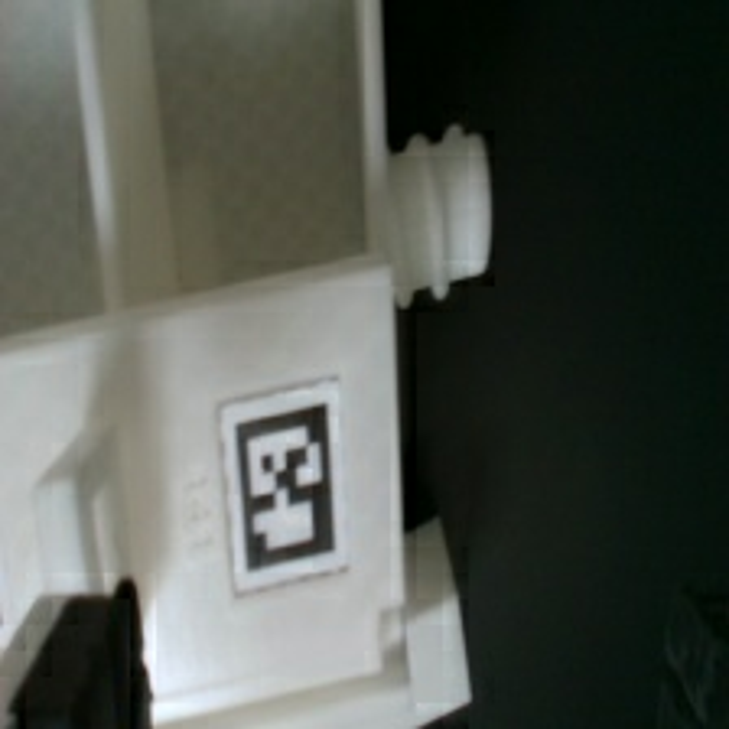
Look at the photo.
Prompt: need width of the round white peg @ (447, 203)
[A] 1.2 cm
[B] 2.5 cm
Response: [B]

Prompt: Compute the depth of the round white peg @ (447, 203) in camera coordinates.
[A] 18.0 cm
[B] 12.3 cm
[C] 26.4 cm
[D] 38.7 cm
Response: [B]

